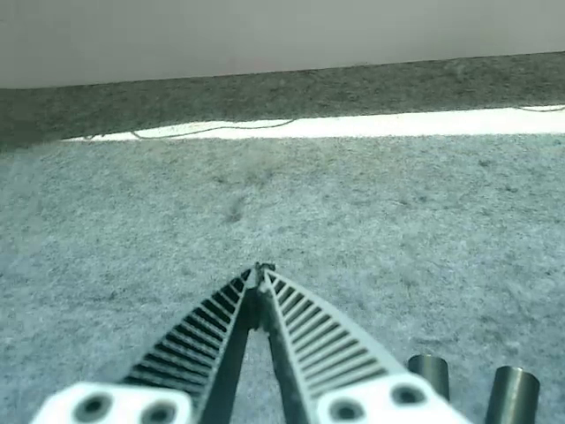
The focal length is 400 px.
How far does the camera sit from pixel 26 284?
0.26m

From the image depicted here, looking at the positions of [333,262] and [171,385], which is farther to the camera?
[333,262]

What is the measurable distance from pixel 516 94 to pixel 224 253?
0.985ft

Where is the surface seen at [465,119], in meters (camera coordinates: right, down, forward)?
(0.156, -0.079, 0.342)

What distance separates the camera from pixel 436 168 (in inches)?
11.87

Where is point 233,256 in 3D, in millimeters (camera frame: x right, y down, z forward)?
(-32, 29, 260)

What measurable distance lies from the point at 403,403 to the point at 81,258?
0.26 meters

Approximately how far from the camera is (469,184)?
0.28m

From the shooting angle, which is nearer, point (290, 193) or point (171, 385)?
point (171, 385)

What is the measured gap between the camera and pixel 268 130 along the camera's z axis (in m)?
0.36

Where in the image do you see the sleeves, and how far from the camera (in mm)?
(512, 397), 171 mm

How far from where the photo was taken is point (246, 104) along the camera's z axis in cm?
40.0

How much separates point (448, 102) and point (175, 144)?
0.25 meters

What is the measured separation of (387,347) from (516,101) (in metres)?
0.27

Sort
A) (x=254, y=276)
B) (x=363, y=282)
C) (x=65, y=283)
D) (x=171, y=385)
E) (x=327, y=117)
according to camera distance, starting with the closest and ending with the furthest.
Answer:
(x=171, y=385) → (x=254, y=276) → (x=363, y=282) → (x=65, y=283) → (x=327, y=117)

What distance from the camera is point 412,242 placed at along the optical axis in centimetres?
25.3

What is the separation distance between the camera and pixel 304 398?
0.08m

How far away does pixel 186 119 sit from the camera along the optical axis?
0.39m
